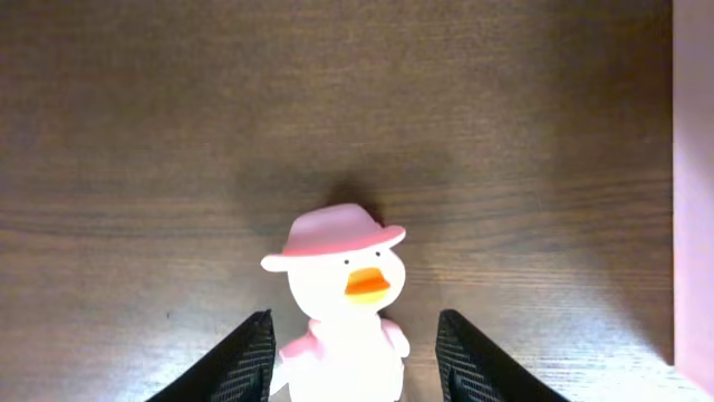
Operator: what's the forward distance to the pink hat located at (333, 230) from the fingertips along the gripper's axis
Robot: Roughly 2.6 in ahead of the tips.
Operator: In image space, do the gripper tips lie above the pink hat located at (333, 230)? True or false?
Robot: False.
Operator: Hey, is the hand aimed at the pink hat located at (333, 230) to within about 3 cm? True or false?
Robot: True.
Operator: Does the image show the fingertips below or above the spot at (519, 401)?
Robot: In the image, the fingertips are above the spot at (519, 401).
